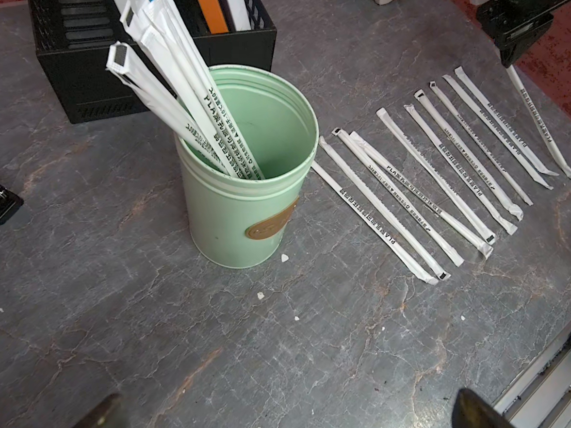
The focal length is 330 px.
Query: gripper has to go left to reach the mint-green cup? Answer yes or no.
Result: yes
